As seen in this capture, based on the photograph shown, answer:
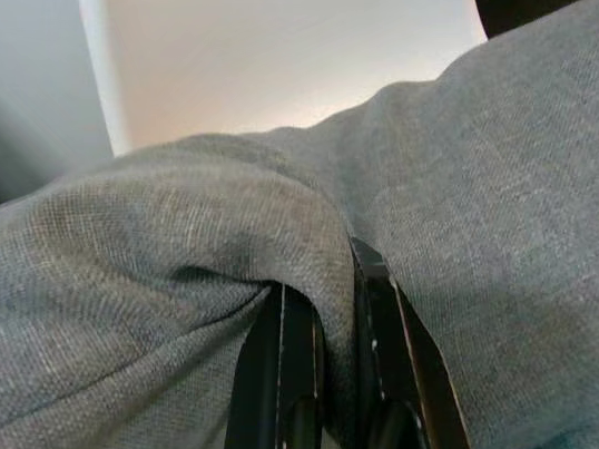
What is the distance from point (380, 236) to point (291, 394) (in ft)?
0.158

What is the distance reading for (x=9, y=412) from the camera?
7.2cm

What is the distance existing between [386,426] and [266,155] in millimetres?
69

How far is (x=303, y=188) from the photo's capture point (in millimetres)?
95

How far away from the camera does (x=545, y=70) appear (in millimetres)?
115

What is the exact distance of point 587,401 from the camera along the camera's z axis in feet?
0.276

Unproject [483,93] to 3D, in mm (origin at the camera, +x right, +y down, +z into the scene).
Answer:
(49, -35, 120)

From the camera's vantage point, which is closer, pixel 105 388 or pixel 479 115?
pixel 105 388

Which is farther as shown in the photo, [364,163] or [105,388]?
[364,163]

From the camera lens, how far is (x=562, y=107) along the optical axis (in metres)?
0.105

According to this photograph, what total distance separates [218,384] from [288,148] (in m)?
0.077

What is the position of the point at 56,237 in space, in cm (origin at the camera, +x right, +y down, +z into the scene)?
(-4.3, 0.2, 8.0)

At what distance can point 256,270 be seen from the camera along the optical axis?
84 mm

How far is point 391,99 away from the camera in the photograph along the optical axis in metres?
0.142

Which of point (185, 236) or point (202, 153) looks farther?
point (202, 153)

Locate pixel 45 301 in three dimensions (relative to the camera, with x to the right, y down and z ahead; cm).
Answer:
(-4.3, 1.3, 7.7)

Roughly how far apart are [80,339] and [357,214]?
0.067m

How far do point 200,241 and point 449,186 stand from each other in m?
0.059

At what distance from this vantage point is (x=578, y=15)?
123mm

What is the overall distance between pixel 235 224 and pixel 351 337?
0.029 meters

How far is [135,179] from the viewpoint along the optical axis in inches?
3.49
